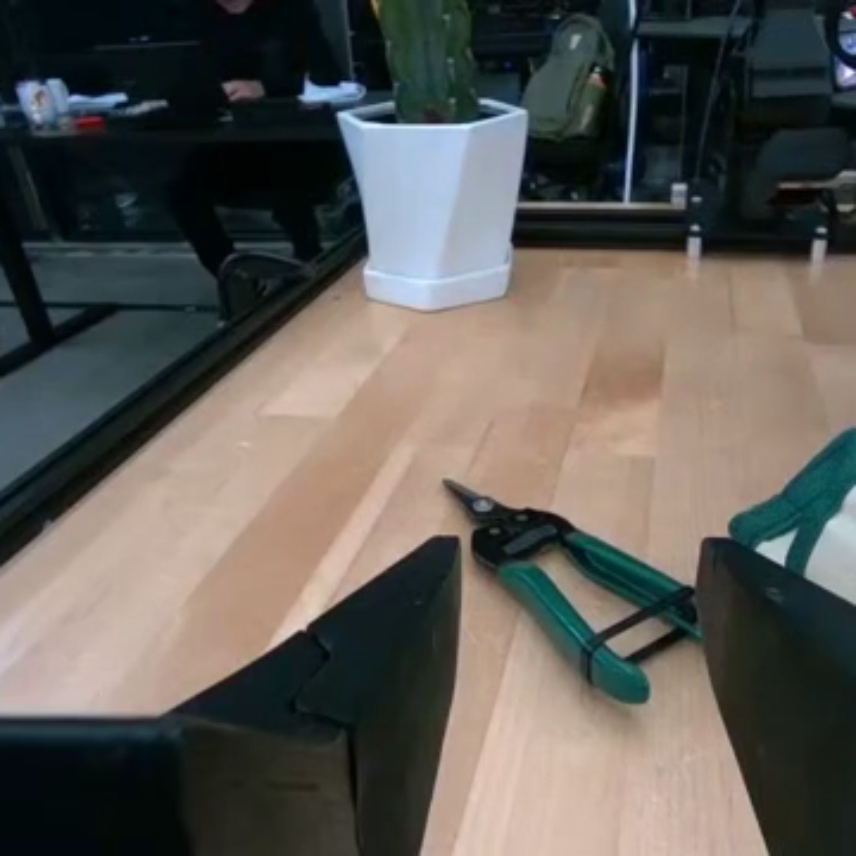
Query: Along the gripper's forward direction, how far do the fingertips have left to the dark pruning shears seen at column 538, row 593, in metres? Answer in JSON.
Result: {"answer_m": 0.177}
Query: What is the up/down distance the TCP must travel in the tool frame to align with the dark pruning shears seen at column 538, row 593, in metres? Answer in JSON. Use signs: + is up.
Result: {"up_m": -0.112}
